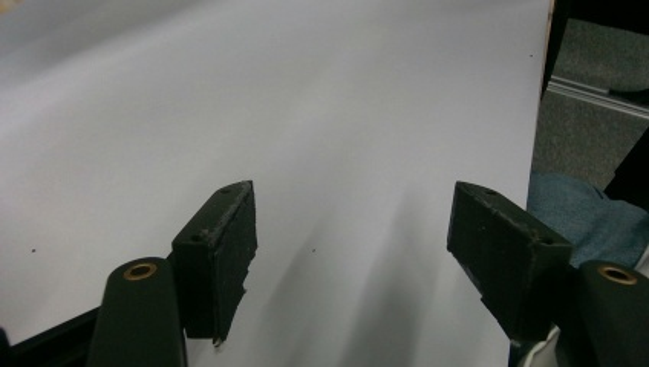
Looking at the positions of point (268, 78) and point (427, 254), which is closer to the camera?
point (427, 254)

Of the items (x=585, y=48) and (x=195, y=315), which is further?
(x=585, y=48)

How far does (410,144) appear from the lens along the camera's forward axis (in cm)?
16.4

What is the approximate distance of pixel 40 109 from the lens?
17.3cm

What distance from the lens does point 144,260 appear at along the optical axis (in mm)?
70

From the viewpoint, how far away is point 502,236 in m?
0.076

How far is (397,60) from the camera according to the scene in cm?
20.0

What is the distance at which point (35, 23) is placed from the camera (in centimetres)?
21.5

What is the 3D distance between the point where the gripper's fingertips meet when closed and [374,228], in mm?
30

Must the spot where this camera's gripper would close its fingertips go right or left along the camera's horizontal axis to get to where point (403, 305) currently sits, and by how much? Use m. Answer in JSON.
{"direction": "right", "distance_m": 0.020}

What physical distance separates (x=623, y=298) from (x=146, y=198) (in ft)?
0.518

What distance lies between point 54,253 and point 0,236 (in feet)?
0.083

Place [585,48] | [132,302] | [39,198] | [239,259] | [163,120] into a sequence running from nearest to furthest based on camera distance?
1. [132,302]
2. [239,259]
3. [39,198]
4. [163,120]
5. [585,48]

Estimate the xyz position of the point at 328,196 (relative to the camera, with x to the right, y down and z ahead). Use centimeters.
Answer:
(0.2, 0.6, 14.8)

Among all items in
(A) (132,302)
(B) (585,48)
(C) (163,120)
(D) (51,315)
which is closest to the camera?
(A) (132,302)

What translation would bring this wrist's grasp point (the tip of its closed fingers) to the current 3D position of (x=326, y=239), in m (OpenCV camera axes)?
(-0.009, 0.015, 0.023)

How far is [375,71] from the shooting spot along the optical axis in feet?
0.638

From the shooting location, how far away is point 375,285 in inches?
4.98

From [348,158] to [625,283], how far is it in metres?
0.112

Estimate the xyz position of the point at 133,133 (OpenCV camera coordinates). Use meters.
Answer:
(-0.095, -0.025, 0.165)

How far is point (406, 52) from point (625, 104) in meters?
1.299

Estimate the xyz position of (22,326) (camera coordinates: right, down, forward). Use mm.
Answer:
(-106, 50, 116)

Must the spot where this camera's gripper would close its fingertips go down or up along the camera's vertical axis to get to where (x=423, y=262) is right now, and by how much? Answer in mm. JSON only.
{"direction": "down", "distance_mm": 24}

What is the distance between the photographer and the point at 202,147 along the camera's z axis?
161mm

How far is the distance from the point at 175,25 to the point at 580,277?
9.66 inches

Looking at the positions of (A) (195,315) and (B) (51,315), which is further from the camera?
(B) (51,315)

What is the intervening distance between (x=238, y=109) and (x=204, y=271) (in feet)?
0.407
